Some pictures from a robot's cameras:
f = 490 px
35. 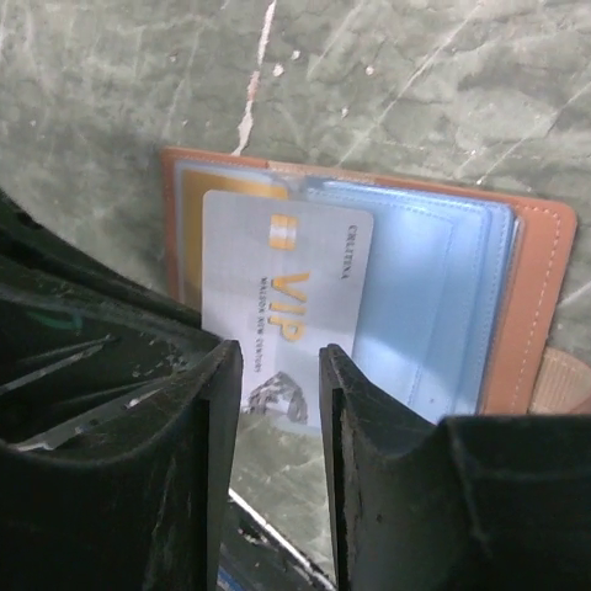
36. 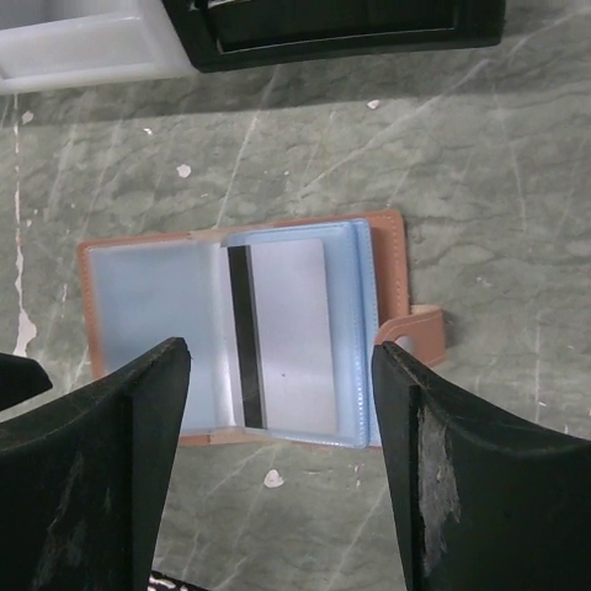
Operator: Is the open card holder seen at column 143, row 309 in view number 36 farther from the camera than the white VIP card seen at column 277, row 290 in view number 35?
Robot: Yes
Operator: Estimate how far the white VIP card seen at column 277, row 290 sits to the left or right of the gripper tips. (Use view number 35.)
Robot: 0.004 meters left
